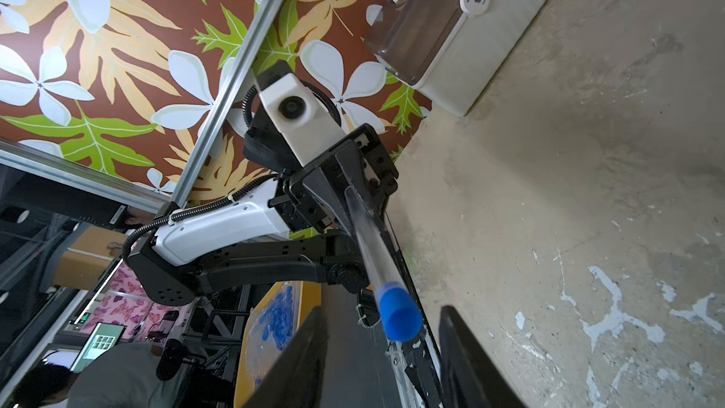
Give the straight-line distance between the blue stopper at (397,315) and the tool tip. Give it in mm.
11 millimeters
